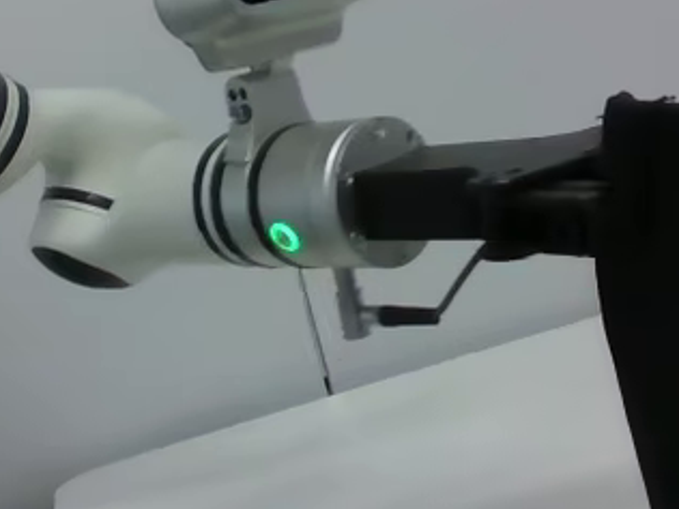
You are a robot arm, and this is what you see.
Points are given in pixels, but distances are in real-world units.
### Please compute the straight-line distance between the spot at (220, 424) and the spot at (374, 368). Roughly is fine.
approx. 11 centimeters

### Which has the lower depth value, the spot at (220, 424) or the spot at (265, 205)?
the spot at (265, 205)

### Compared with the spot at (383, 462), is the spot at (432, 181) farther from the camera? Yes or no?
no

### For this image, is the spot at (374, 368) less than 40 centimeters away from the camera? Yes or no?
no

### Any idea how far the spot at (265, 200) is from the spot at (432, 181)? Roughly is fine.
approx. 8 centimeters

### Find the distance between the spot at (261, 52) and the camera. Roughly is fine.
approx. 50 centimeters

